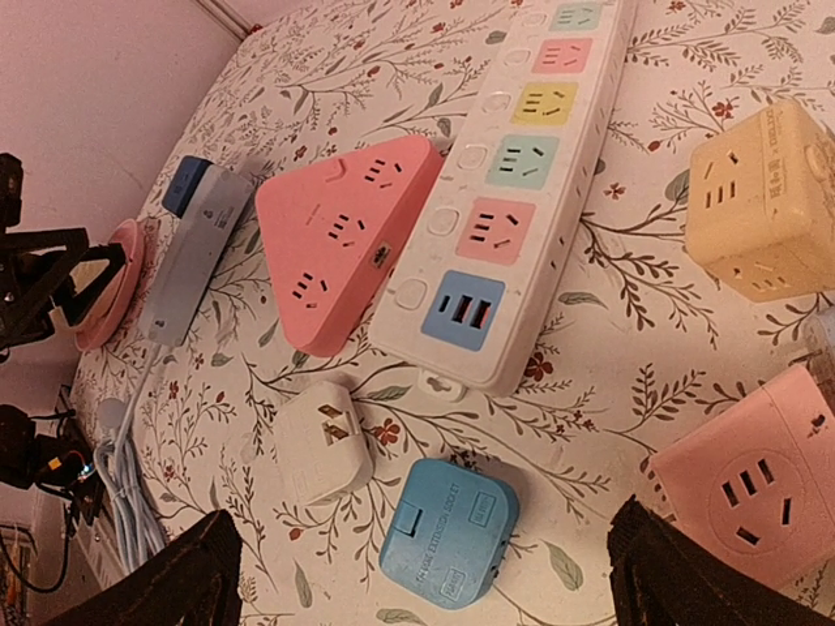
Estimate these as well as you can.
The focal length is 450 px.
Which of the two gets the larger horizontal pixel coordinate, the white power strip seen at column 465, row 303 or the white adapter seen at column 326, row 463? the white power strip
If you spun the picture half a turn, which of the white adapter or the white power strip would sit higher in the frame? the white adapter
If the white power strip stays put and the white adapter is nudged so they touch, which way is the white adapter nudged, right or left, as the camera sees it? right
